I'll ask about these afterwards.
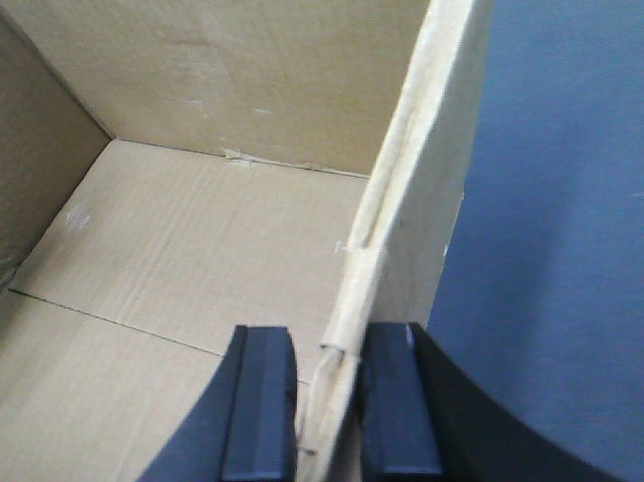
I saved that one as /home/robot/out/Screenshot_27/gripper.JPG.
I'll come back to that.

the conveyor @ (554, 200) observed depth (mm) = 502
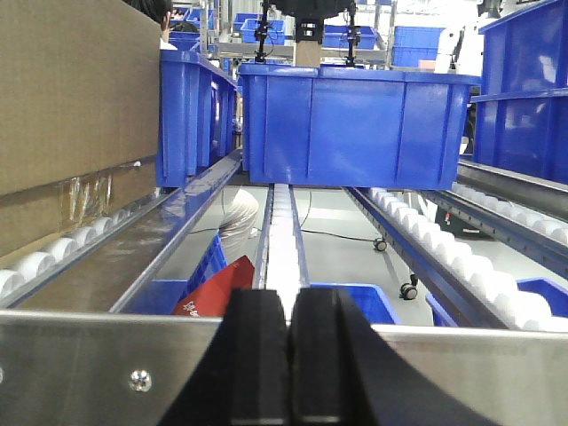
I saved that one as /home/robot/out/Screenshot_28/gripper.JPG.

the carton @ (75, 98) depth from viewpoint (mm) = 345
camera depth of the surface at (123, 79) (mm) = 432
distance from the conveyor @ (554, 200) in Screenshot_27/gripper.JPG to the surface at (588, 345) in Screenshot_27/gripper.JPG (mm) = 149
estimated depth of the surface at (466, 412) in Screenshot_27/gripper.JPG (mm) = 76
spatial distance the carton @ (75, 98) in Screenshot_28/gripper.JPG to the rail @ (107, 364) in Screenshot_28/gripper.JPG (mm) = 239
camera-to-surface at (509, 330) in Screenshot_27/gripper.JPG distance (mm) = 444
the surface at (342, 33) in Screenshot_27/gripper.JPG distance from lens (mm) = 246
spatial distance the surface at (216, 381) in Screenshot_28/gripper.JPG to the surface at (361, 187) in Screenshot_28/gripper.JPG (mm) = 666
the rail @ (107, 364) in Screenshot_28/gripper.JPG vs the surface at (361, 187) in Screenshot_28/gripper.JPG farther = surface at (361, 187) in Screenshot_28/gripper.JPG
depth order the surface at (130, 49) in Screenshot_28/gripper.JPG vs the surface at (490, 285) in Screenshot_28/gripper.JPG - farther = surface at (130, 49) in Screenshot_28/gripper.JPG
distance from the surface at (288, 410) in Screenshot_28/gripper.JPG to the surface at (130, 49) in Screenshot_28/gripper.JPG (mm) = 443
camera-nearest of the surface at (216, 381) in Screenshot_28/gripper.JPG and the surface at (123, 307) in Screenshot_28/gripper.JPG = surface at (216, 381) in Screenshot_28/gripper.JPG
